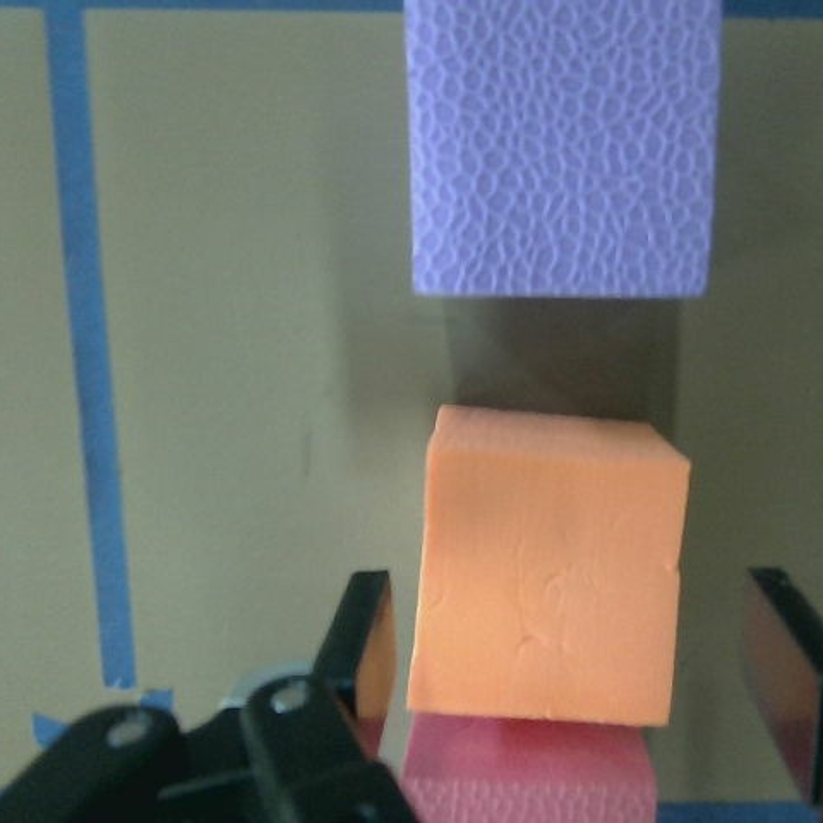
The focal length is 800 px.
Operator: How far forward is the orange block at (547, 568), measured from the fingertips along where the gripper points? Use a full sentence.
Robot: Along where the gripper points, the separation between its tips and the orange block at (547, 568) is 24 millimetres.
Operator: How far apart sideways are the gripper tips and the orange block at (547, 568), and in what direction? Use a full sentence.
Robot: With respect to the gripper tips, the lateral displacement of the orange block at (547, 568) is 4 millimetres to the left.
